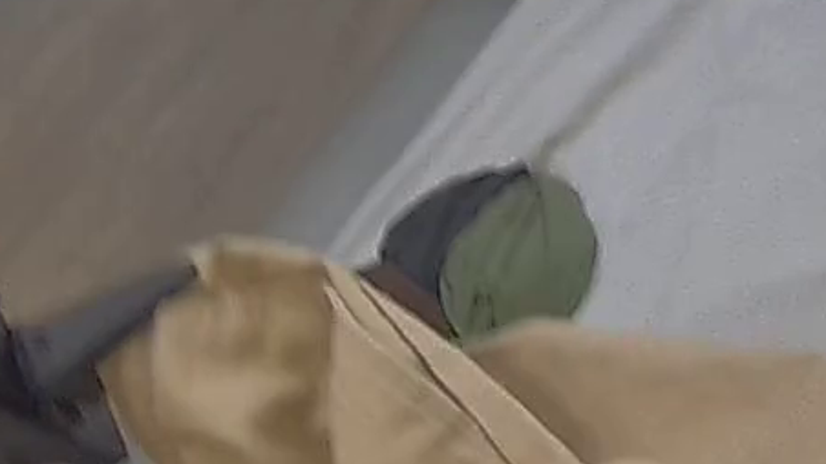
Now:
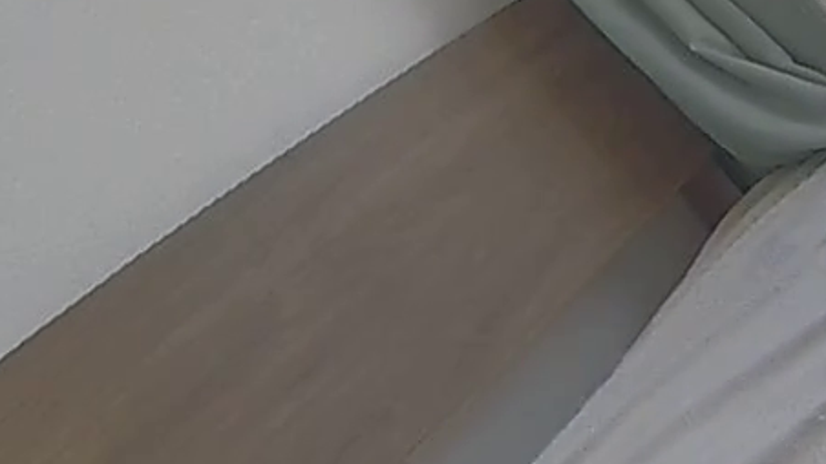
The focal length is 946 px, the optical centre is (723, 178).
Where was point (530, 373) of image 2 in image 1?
[415, 51]
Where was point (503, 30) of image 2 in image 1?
out of view
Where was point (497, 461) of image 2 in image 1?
[392, 141]
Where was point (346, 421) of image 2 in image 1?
[231, 119]
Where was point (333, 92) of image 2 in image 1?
out of view
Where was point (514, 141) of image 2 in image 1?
out of view
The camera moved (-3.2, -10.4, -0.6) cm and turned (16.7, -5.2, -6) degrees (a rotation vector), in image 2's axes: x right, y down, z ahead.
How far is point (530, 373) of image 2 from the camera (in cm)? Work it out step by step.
Same point in image 1: (415, 51)
Lens distortion: too large to triangulate
Depth ≈ 122.2 cm
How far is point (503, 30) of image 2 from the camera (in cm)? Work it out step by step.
Same point in image 1: out of view, so can't triangulate
Depth ≈ 141.0 cm
